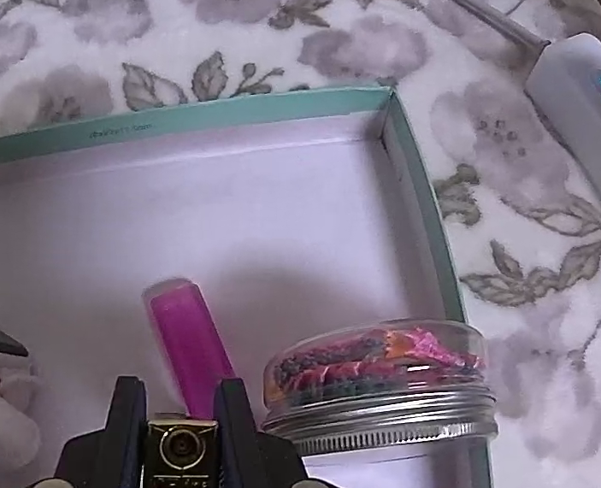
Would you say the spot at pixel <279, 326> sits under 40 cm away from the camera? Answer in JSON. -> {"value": true}
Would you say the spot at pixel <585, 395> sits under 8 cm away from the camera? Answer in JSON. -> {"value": false}
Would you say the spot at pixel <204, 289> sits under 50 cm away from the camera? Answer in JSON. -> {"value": true}
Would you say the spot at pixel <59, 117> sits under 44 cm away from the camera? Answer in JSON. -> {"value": true}
